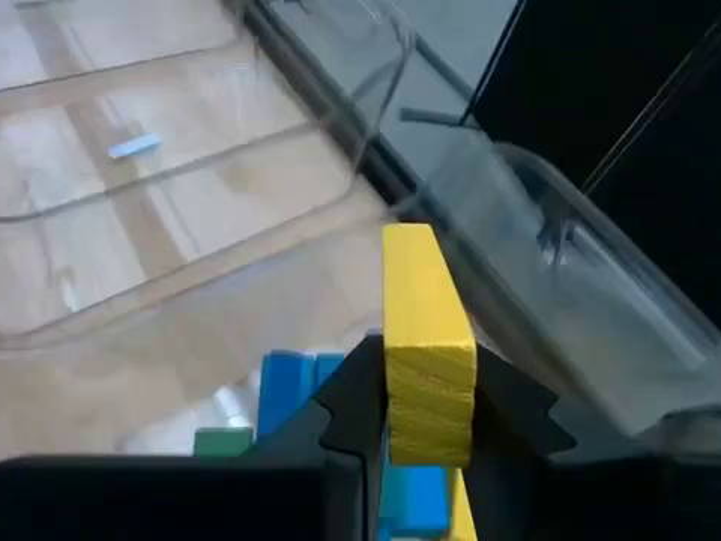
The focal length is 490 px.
Query: Does the long yellow block located at column 422, row 344 fall at a range of less than 4 centimetres from the camera?
Result: no
Query: Does the spot at column 571, row 116 fall at a range of less than 50 centimetres from the camera?
Result: no
Query: Does the spot at column 636, row 65 fall at a range of less than 50 centimetres from the camera?
Result: no
